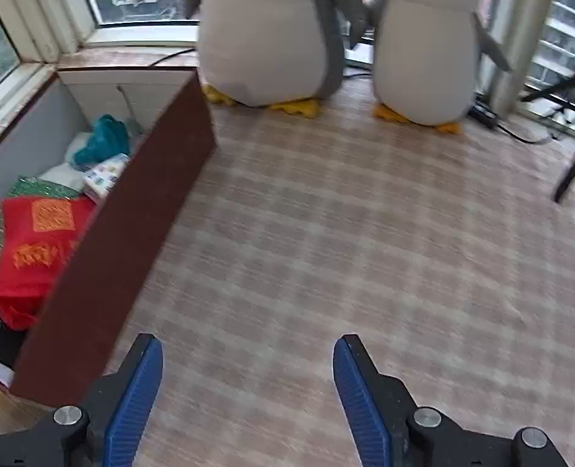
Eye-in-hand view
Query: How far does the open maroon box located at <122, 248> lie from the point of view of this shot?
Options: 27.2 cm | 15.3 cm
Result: 27.2 cm
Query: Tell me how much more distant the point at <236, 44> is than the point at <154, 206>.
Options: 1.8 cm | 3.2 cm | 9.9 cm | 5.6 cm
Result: 5.6 cm
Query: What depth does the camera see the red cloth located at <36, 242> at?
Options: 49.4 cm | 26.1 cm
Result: 26.1 cm
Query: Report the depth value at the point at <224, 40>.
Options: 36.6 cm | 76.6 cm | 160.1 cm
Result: 36.6 cm
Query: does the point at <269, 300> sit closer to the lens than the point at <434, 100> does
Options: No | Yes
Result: Yes
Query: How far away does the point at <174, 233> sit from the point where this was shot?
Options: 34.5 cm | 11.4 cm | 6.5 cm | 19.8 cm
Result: 34.5 cm
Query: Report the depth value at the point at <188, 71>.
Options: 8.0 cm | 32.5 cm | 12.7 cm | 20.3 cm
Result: 32.5 cm
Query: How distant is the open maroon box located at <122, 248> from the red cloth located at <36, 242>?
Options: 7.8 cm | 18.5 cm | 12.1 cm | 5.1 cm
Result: 7.8 cm
